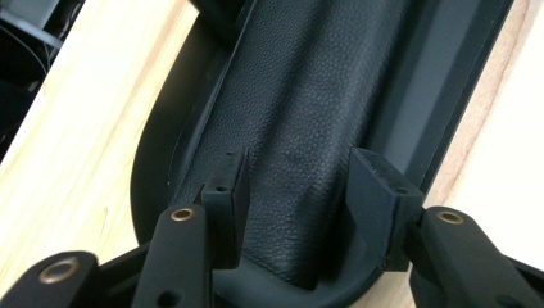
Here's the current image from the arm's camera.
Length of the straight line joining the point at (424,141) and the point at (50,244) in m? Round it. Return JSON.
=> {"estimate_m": 0.28}
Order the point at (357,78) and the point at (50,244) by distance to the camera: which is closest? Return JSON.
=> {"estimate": "point at (357,78)"}
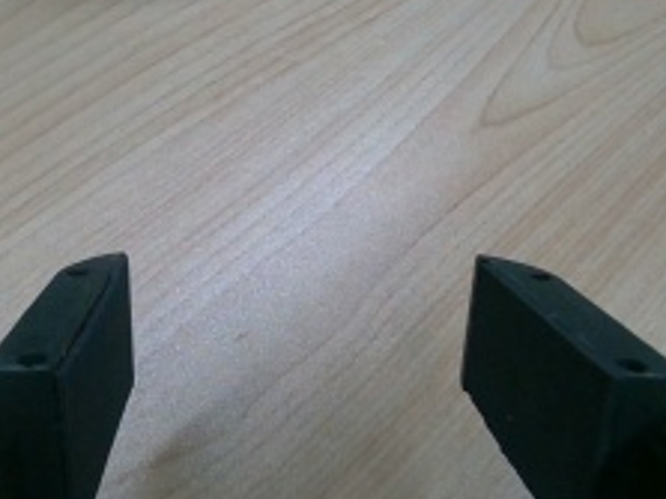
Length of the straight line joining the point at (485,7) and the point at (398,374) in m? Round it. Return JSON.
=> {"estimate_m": 0.12}
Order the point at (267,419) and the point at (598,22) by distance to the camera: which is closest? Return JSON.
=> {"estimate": "point at (267,419)"}
